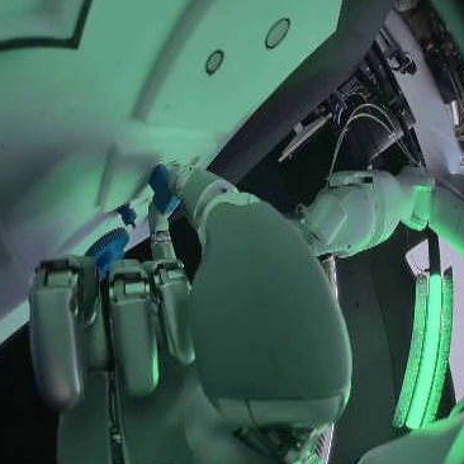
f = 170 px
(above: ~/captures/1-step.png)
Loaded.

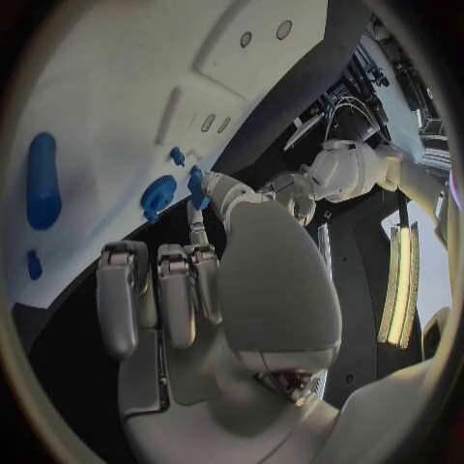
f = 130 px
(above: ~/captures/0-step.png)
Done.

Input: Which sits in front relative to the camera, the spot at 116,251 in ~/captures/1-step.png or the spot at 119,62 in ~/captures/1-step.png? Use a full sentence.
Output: The nearer to the camera, of the spot at 116,251 in ~/captures/1-step.png and the spot at 119,62 in ~/captures/1-step.png, is the spot at 119,62 in ~/captures/1-step.png.
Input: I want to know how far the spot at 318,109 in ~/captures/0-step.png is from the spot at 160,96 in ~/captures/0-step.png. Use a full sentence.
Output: Measured point to point, the spot at 318,109 in ~/captures/0-step.png and the spot at 160,96 in ~/captures/0-step.png are 170.3 cm apart.
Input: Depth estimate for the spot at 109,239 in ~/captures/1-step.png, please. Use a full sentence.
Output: The depth at the spot at 109,239 in ~/captures/1-step.png is 14.8 cm.
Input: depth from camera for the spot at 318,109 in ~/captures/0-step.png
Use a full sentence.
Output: The spot at 318,109 in ~/captures/0-step.png has a depth from the camera of 98.6 cm.
